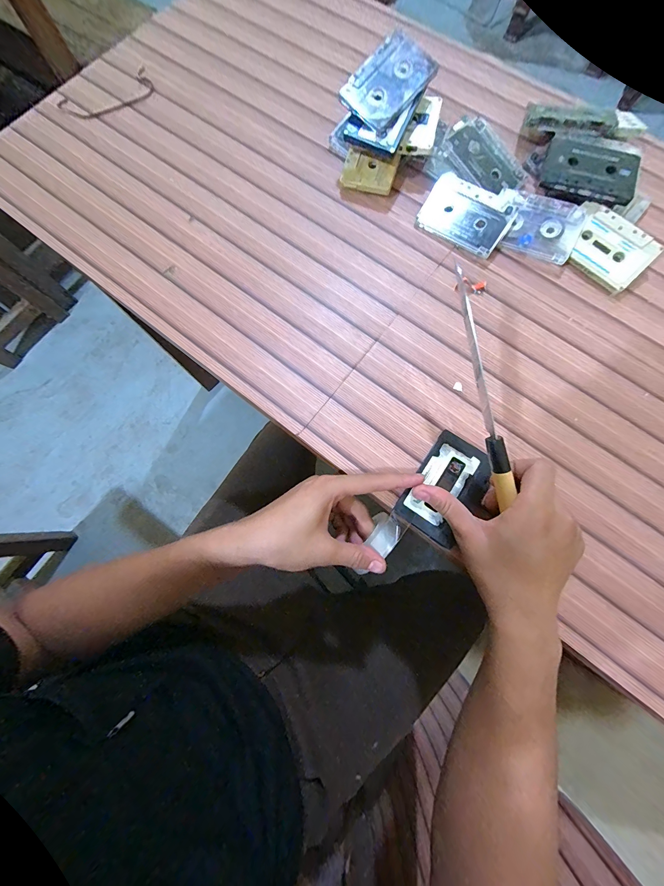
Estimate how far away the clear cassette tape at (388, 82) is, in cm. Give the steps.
Opposite edges: (420, 47), (354, 116)
Actual span ≈ 10.7 cm
Span in pixels = sqrt((420 - 354)^2 + (116 - 47)^2) = 95 px
Focal length ≈ 320 px
Depth = focal length * actual span / span in pixels = 320 * 10.7 / 95 = 36.0 cm
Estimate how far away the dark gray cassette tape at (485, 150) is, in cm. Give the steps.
Opposite edges: (462, 118), (519, 189)
Actual span ≈ 11.1 cm
Span in pixels = sqrt((519 - 462)^2 + (189 - 118)^2) = 91 px
Depth = focal length * actual span / span in pixels = 320 * 11.1 / 91 = 39.0 cm
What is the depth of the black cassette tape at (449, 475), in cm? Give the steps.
Opposite edges: (481, 450), (425, 538)
Actual span ≈ 10.0 cm
Span in pixels = sqrt((481 - 425)^2 + (538 - 450)^2) = 104 px
Depth = focal length * actual span / span in pixels = 320 * 10.0 / 104 = 30.8 cm
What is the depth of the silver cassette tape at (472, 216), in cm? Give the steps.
Opposite edges: (430, 192), (508, 231)
Actual span ≈ 10.4 cm
Span in pixels = sqrt((508 - 430)^2 + (231 - 192)^2) = 87 px
Depth = focal length * actual span / span in pixels = 320 * 10.4 / 87 = 38.3 cm
